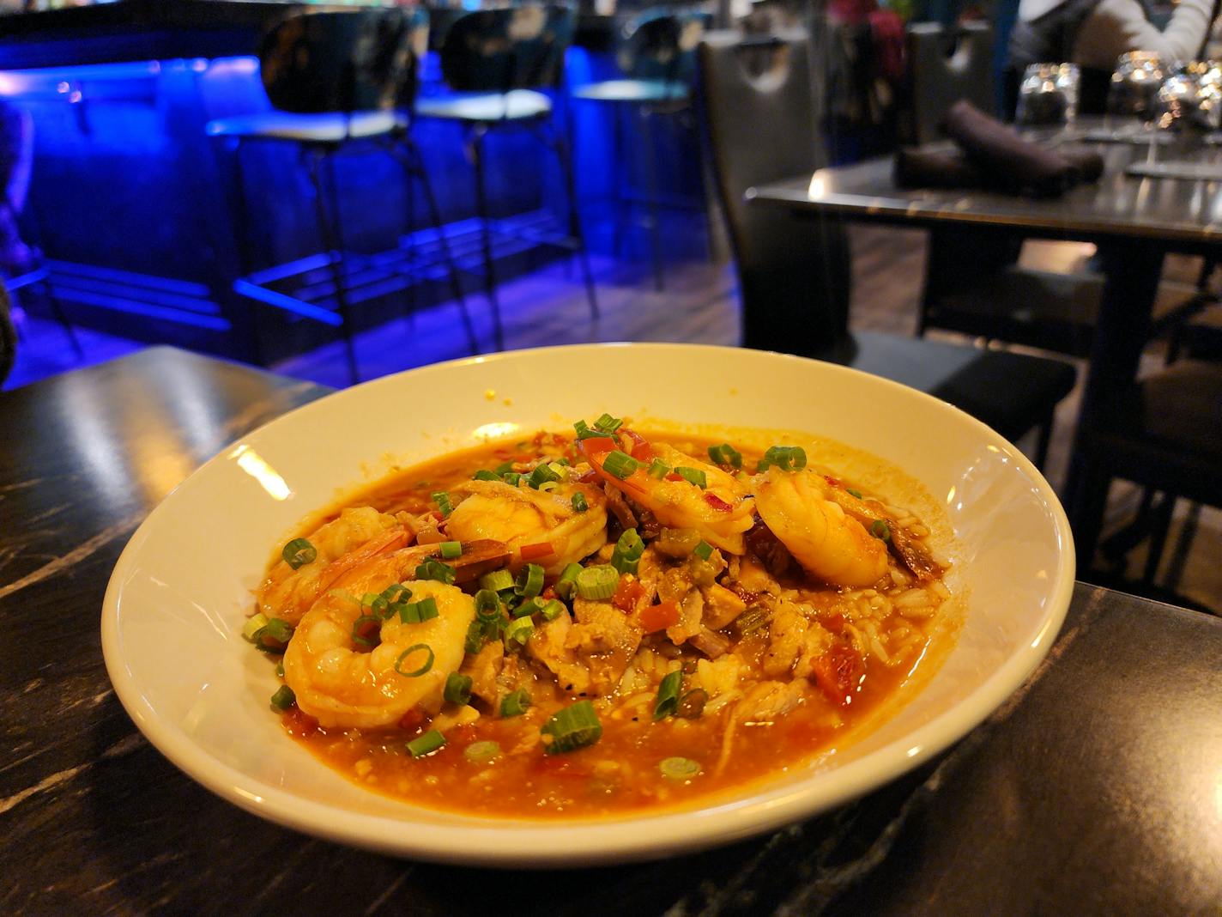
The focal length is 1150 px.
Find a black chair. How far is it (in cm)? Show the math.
Pixel: (820, 250)
Edge pixels: (699, 51), (1037, 458)
Apparent size = sqrt((1037 - 699)**2 + (458 - 51)**2) = 529 px
Real size ~ 98.4 cm
Depth = focal length * real size / apparent size = 1150 * 98.4 / 529 = 213.9 cm
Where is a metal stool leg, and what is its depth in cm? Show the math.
Pixel: (334, 251)
Edge pixels: (317, 153), (356, 383)
Apparent size = sqrt((356 - 317)**2 + (383 - 153)**2) = 233 px
Real size ~ 62.2 cm
Depth = focal length * real size / apparent size = 1150 * 62.2 / 233 = 307.0 cm
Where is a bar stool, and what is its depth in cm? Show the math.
Pixel: (650, 95)
Edge pixels: (655, 284), (660, 8)
Apparent size = sqrt((660 - 655)**2 + (284 - 8)**2) = 276 px
Real size ~ 92.8 cm
Depth = focal length * real size / apparent size = 1150 * 92.8 / 276 = 386.7 cm
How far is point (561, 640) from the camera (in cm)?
104.9
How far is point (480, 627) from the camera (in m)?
1.03
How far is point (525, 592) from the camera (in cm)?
106.0
